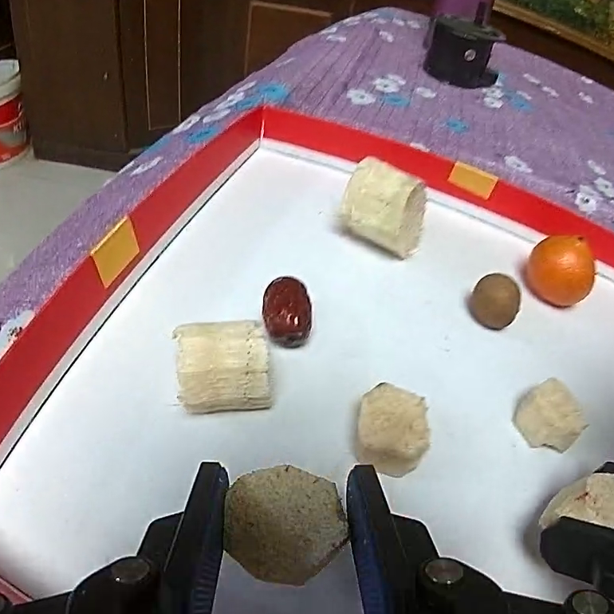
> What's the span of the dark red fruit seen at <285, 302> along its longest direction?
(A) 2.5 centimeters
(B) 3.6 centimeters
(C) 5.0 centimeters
(A) 2.5 centimeters
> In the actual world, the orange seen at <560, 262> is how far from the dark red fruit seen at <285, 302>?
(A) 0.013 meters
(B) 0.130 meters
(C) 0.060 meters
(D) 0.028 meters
(B) 0.130 meters
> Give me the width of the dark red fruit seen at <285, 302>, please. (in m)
0.017 meters
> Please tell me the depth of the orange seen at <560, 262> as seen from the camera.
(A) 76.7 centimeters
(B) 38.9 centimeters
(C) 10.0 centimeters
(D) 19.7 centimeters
(D) 19.7 centimeters
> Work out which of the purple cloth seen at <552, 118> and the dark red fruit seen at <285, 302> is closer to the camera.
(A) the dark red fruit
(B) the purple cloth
(A) the dark red fruit
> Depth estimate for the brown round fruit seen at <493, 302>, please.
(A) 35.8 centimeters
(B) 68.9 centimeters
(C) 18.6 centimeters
(C) 18.6 centimeters
